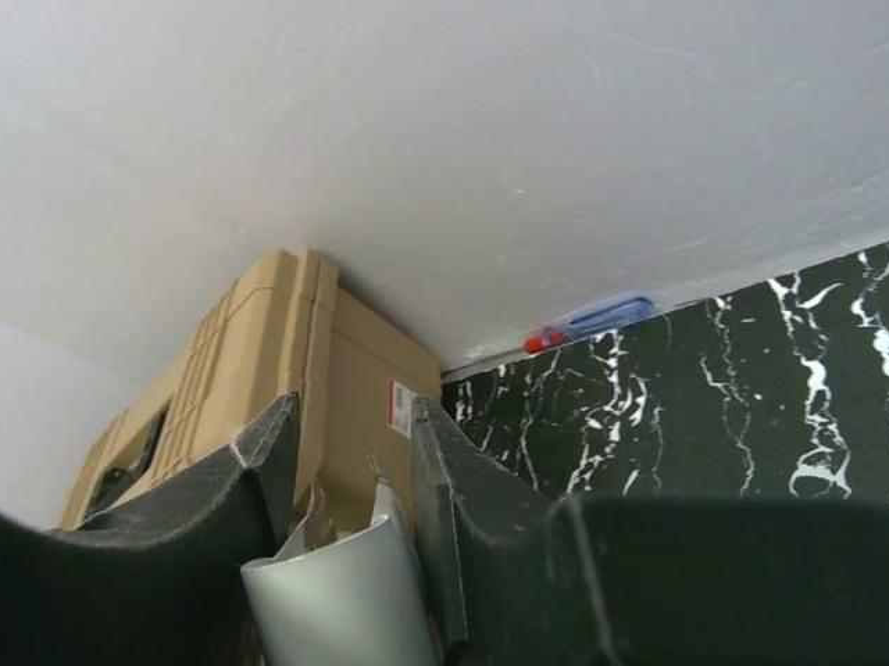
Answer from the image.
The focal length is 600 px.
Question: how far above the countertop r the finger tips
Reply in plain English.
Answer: I'd estimate 0.267 meters.

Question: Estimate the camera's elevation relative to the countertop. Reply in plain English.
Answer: It's 0.337 meters up.

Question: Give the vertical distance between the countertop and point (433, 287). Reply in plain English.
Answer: It's 0.087 meters up.

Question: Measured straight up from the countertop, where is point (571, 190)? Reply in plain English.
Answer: Its height is 0.109 meters.

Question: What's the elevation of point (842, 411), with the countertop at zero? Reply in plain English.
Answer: Its height is 0.000 meters.

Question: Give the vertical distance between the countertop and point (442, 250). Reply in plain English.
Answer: It's 0.114 meters up.

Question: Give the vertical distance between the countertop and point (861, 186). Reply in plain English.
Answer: Its height is 0.034 meters.

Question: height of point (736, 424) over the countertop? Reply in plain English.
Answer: Its height is 0.000 meters.

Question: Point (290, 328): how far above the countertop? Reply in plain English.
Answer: Its height is 0.189 meters.

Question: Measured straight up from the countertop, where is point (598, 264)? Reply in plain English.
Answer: It's 0.043 meters up.

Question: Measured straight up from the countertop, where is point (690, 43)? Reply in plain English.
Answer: It's 0.154 meters up.

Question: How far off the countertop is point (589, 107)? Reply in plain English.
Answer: It's 0.153 meters up.

